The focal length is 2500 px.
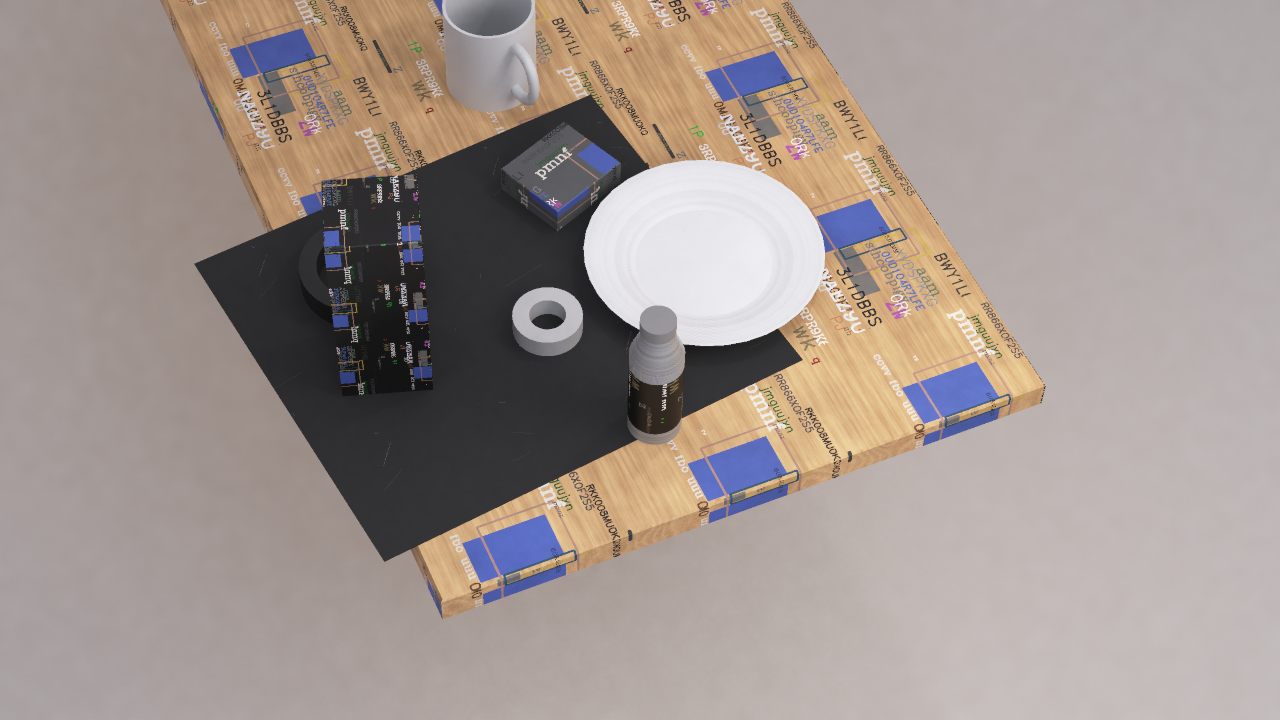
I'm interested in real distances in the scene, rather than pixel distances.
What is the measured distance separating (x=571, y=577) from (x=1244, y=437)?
80.0cm

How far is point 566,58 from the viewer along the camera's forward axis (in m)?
2.37

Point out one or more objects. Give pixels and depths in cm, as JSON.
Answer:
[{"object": "mug", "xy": [491, 53], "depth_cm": 226.5}, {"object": "box", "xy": [377, 284], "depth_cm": 201.0}]

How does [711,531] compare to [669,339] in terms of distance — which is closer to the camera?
[669,339]

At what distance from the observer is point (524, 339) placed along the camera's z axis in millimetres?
2148

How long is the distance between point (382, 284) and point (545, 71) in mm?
425

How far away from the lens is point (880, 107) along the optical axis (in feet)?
10.48

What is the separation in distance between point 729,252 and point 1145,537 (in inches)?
32.06

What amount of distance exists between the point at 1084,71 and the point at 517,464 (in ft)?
4.65

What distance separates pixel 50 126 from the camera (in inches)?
123.98

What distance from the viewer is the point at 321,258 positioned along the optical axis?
2199 millimetres

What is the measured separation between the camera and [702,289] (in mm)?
2198

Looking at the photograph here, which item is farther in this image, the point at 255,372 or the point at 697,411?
the point at 255,372

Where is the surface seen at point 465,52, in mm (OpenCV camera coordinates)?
(-158, -279, 2272)

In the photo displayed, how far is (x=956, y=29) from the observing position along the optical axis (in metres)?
3.28

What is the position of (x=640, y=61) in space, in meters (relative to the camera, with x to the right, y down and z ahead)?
(0.000, -0.283, 2.370)

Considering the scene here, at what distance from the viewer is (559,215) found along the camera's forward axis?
2225 millimetres

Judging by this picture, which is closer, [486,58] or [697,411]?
[697,411]
